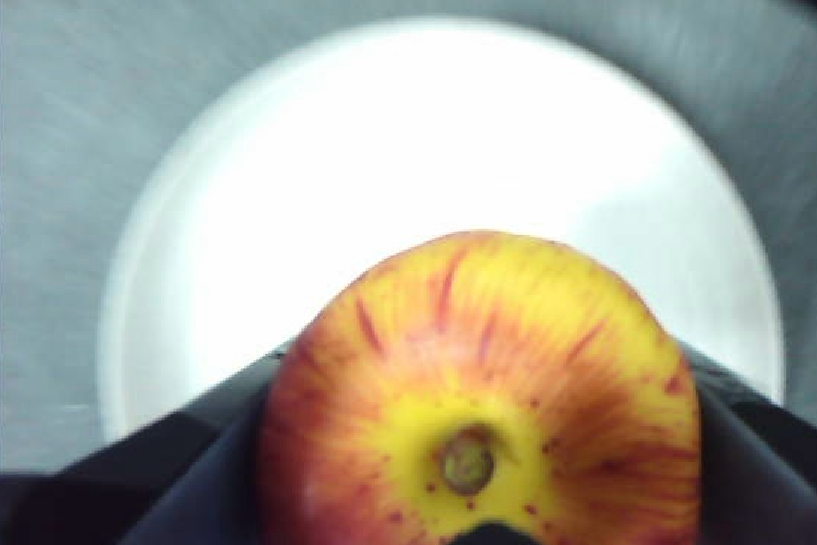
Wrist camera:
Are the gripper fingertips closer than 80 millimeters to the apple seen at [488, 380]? yes
